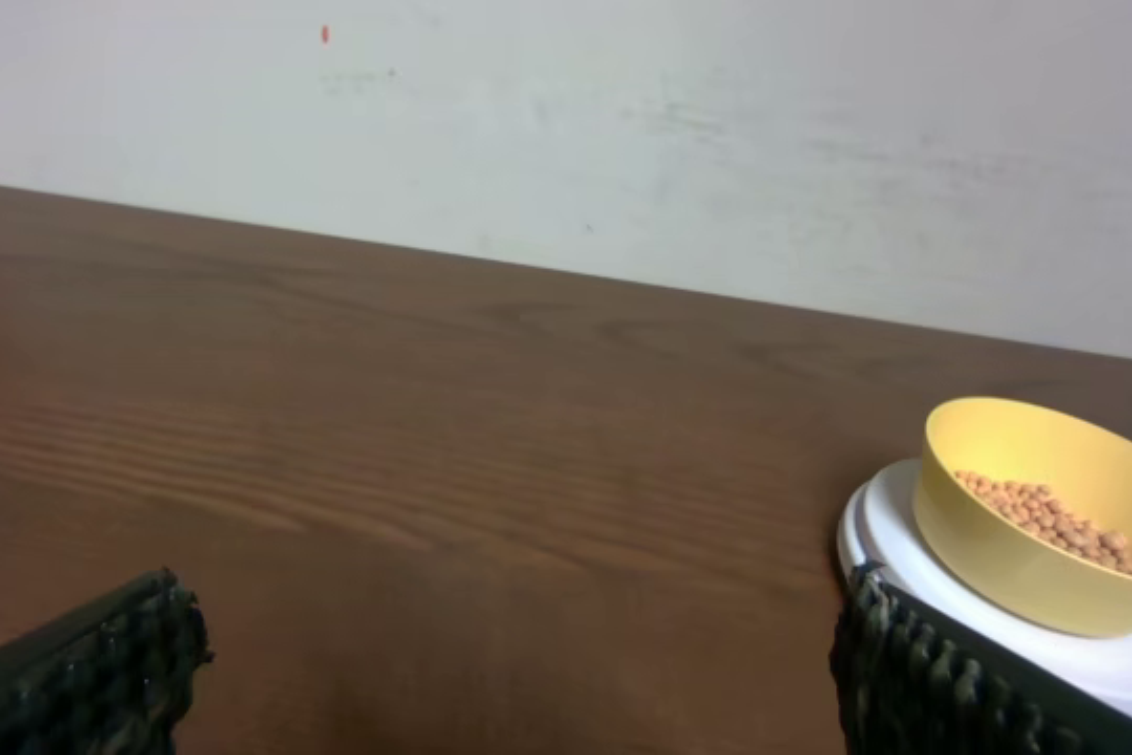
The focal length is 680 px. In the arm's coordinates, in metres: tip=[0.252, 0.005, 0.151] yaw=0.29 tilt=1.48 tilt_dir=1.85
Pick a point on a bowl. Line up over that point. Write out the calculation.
Bowl: at (1003, 565)
Spot straight below the gripper: below the picture
Error right in the picture ≈ 0.203 m
Error up in the picture ≈ 0.126 m
Picture right, in the arm's axes = (cos(yaw), sin(yaw)) = (cos(0.29), sin(0.29)) = (0.958, 0.286)
Picture up, in the arm's axes = (-sin(yaw), cos(yaw)) = (-0.286, 0.958)
Move = error right × picture right + error up × picture up = 0.203 × (0.958, 0.286) + 0.126 × (-0.286, 0.958) = (0.158, 0.179) m
Target = tip + move = (0.252, 0.005) + (0.158, 0.179) = (0.410, 0.184) m
Distance to move = √(0.158² + 0.179²) = 0.239 m
Lined up already (within 0.02 m)? 0.239 ≥ 0.02, so no
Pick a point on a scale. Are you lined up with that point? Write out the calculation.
Scale: at (879, 523)
Spot straight below the gripper: below the picture
Error right in the picture ≈ 0.182 m
Error up in the picture ≈ 0.171 m
Picture right, in the arm's axes = (cos(yaw), sin(yaw)) = (cos(0.29), sin(0.29)) = (0.958, 0.286)
Picture up, in the arm's axes = (-sin(yaw), cos(yaw)) = (-0.286, 0.958)
Move = error right × picture right + error up × picture up = 0.182 × (0.958, 0.286) + 0.171 × (-0.286, 0.958) = (0.125, 0.216) m
Target = tip + move = (0.252, 0.005) + (0.125, 0.216) = (0.377, 0.221) m
Distance to move = √(0.125² + 0.216²) = 0.250 m
Lined up (within 0.02 m)? 0.250 ≥ 0.02, so no
